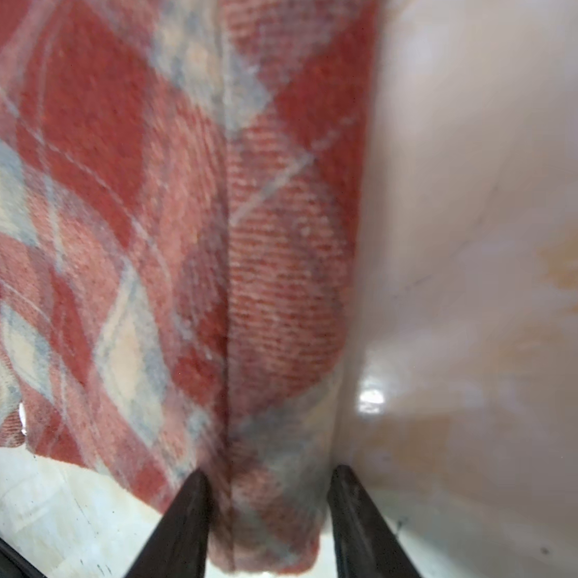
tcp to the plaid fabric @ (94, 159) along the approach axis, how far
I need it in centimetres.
4.1
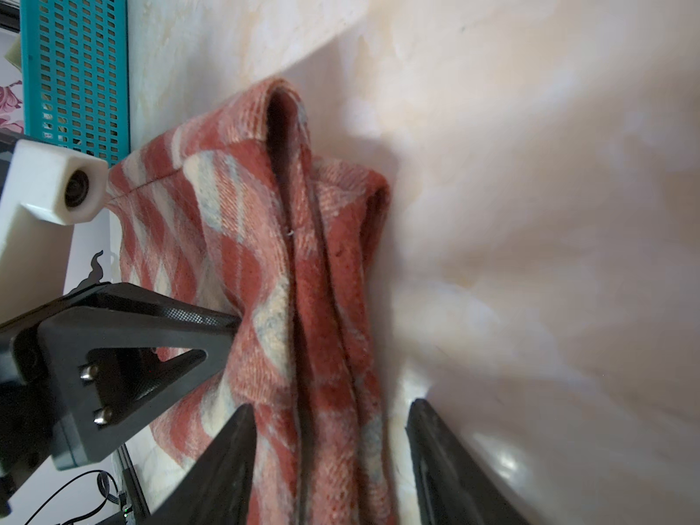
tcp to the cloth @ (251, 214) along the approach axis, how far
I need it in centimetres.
4.7
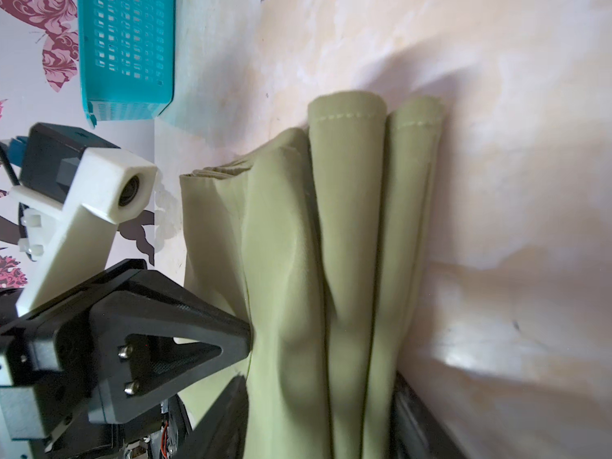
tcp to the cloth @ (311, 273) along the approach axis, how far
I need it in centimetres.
1.5
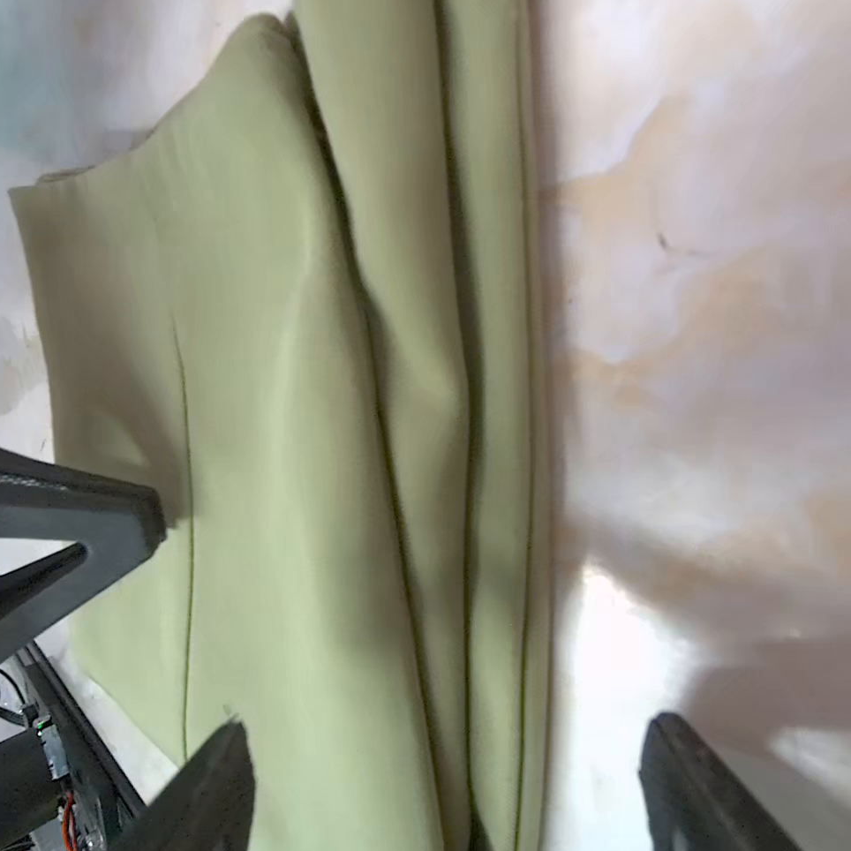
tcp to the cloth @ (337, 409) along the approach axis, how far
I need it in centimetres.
4.1
